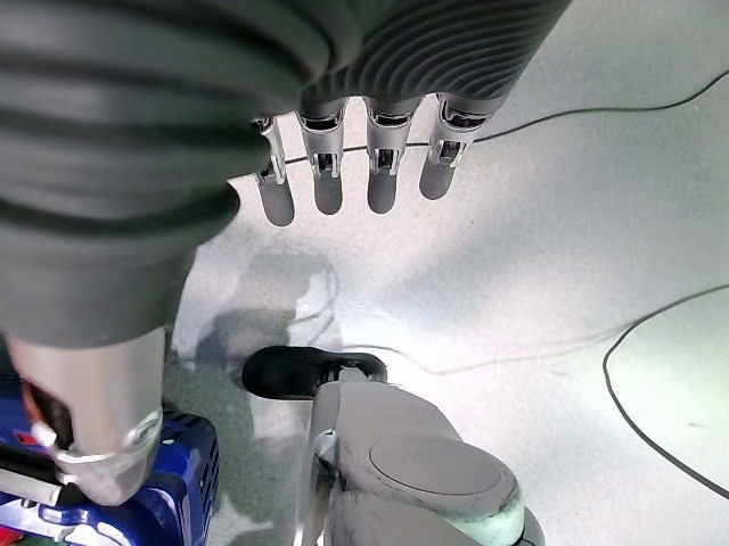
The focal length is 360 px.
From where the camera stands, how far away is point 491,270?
0.56 metres

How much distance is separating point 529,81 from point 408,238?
32.4cm

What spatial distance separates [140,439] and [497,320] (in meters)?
0.54

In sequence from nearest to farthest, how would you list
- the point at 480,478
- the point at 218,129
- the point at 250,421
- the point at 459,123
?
the point at 218,129, the point at 459,123, the point at 480,478, the point at 250,421

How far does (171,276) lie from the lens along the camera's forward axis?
2.47 inches

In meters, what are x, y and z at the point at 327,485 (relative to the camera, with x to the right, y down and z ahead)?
(-0.009, 0.087, 0.160)

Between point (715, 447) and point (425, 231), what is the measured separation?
583 millimetres

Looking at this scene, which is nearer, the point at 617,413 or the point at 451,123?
the point at 451,123

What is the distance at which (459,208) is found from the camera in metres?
0.56

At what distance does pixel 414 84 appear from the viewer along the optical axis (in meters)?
0.07

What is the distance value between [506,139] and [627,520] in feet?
2.02

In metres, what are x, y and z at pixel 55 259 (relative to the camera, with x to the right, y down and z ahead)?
(-0.040, -0.004, 0.049)

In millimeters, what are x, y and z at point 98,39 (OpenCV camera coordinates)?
(-26, -26, 37)

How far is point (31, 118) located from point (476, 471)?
6.87 inches

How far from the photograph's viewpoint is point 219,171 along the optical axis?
0.185ft

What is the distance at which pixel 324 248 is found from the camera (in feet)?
1.76

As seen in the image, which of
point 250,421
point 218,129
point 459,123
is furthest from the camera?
point 250,421

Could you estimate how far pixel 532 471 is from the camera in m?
0.53

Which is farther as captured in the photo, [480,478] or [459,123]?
[480,478]

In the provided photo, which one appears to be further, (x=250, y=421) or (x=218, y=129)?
(x=250, y=421)

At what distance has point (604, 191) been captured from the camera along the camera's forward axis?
0.58m

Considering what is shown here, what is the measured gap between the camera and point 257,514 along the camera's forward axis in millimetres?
502

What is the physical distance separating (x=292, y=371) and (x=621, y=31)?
2.517 feet
